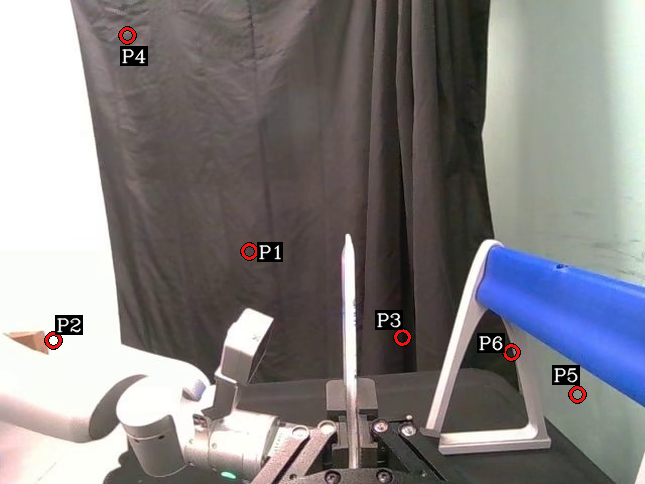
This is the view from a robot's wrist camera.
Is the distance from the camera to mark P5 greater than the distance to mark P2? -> no
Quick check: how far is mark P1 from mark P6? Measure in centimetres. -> 83.7cm
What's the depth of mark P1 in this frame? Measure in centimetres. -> 132.4cm
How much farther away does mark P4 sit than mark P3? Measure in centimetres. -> 30.0cm
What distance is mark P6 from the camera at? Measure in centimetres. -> 102.6cm
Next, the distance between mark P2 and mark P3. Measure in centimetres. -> 221.7cm
